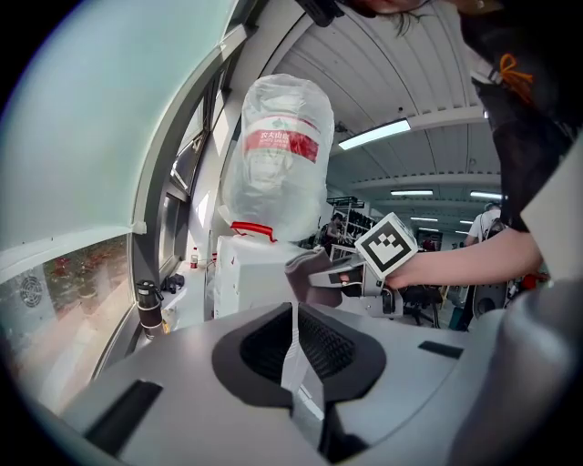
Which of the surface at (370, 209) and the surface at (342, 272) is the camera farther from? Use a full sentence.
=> Comparing the surface at (370, 209) with the surface at (342, 272), the object at greater depth is the surface at (370, 209).
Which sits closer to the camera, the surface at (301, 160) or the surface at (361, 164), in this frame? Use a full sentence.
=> Of the surface at (361, 164) and the surface at (301, 160), the one nearer the lens is the surface at (301, 160).
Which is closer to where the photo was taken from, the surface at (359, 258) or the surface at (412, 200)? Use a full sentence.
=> Looking at the surface at (359, 258) and the surface at (412, 200), what sits nearer the lens is the surface at (359, 258).
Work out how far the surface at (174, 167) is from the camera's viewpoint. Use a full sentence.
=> The distance from the camera to the surface at (174, 167) is 105.0 centimetres.
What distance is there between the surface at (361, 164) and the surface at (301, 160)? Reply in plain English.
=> Straight-line distance, the surface at (361, 164) to the surface at (301, 160): 363.0 centimetres.
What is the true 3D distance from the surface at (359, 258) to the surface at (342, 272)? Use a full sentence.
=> The 3D distance between the surface at (359, 258) and the surface at (342, 272) comes to 3.7 centimetres.
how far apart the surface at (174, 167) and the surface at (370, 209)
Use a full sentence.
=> From the surface at (174, 167) to the surface at (370, 209) it is 558.3 centimetres.
